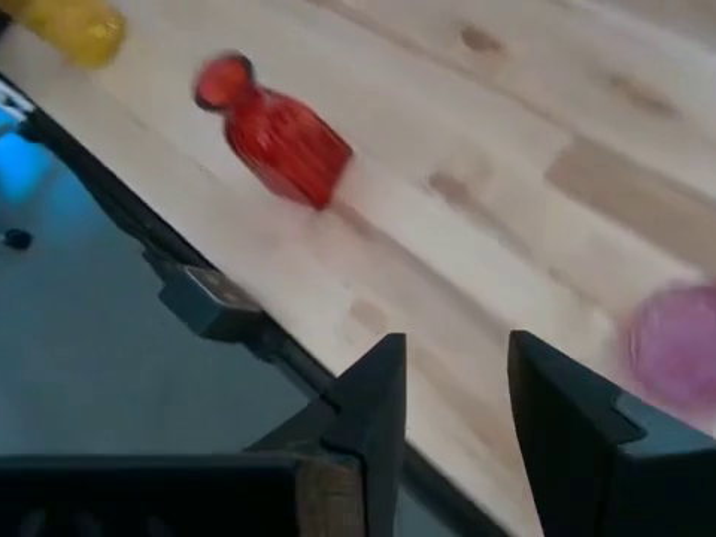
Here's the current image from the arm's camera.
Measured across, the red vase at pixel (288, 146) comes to 50 mm.
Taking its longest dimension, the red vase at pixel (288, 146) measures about 112 mm.
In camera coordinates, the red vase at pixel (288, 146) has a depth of 297 mm.
